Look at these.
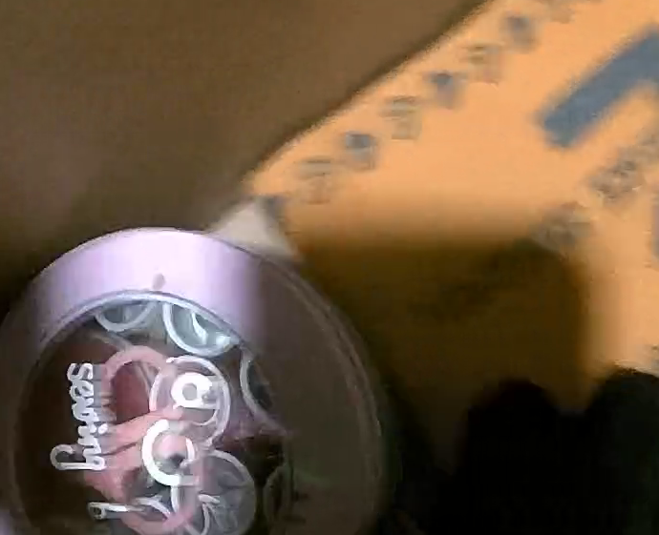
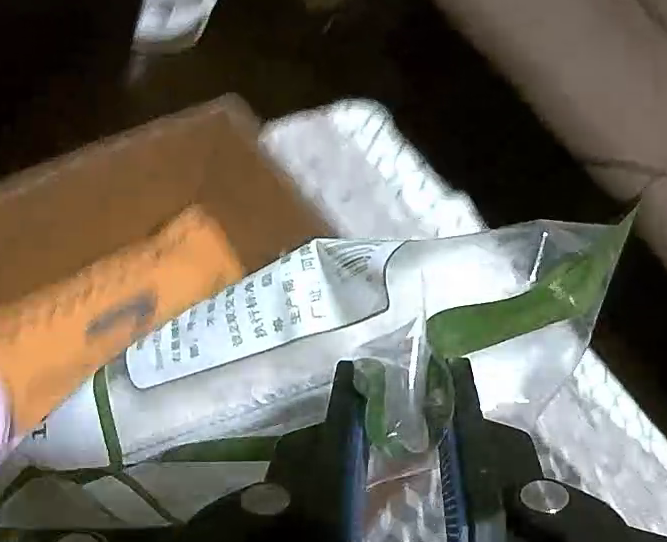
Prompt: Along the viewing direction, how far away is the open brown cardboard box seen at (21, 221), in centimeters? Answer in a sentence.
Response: In camera coordinates, the open brown cardboard box seen at (21, 221) has a depth of 32.8 centimeters.

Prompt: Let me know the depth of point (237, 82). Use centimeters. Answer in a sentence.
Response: In camera coordinates, point (237, 82) has a depth of 118.1 centimeters.

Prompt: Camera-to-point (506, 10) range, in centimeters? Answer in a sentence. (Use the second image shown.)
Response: By my estimate, point (506, 10) is 98.3 centimeters from the camera.

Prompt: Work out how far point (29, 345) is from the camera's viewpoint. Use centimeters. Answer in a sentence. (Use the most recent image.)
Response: By my estimate, point (29, 345) is 41.2 centimeters from the camera.

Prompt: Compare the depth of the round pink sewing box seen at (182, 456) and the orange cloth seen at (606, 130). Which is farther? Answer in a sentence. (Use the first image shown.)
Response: Of the two, the round pink sewing box seen at (182, 456) and the orange cloth seen at (606, 130), the farther is the orange cloth.

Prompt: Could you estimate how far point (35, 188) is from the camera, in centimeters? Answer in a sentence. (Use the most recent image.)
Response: Point (35, 188) lies at roughly 32.0 centimeters from the camera.

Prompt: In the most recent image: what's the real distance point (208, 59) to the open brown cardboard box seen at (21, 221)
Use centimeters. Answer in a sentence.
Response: From point (208, 59) to the open brown cardboard box seen at (21, 221) it is 94.7 centimeters.

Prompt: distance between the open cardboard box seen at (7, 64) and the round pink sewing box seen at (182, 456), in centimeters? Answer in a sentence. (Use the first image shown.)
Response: distance from the open cardboard box seen at (7, 64) to the round pink sewing box seen at (182, 456) is roughly 9.3 centimeters

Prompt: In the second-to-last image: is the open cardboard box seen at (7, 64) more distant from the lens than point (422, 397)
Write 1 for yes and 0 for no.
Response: 0

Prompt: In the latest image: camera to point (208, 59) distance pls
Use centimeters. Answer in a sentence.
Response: The z-distance from the camera to point (208, 59) is 118.5 centimeters.

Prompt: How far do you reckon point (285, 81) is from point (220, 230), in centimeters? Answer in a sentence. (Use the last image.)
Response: Going straight from point (285, 81) to point (220, 230) covers 82.6 centimeters.

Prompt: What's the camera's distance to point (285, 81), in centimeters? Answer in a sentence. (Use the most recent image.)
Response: In camera coordinates, point (285, 81) has a depth of 123.6 centimeters.

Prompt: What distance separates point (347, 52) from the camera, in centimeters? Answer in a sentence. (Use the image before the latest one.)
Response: The distance between the lens and point (347, 52) is 16.7 centimeters.

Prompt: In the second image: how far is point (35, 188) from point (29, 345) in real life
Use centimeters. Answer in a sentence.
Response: Between point (29, 345) and point (35, 188), the distance is 14.6 centimeters.

